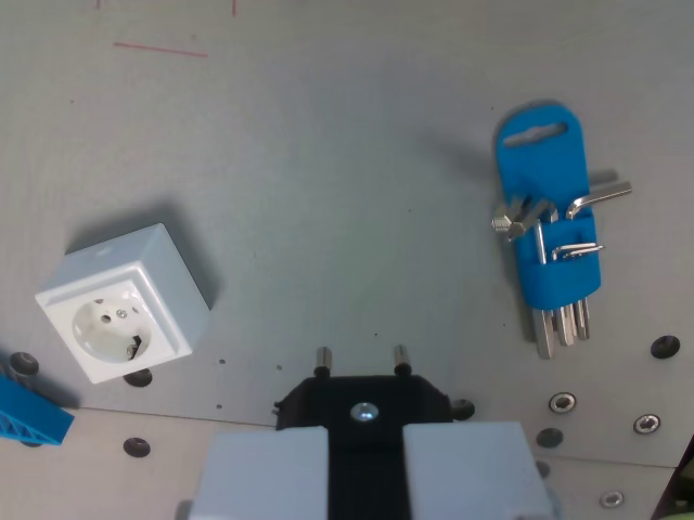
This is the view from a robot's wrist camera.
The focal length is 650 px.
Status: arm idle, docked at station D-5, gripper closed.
Please tell me the depth of the white socket at pixel (125, 302) as seen from the camera. I need it in cm. Number only.
35.5
What's the camera depth reading for the point at (658, 159), in cm? Number only.
35.9
What's the z-distance of the blue holder at pixel (551, 282) from the camera, in cm? Number only.
36.4
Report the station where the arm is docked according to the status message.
The arm is docked at station D-5.
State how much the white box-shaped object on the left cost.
I can't tell its price from the photo.
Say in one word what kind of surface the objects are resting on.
Table
i need the depth for the grey desk at pixel (324, 163)
I need it in cm. Number only.
35.5
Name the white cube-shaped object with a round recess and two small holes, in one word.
Socket
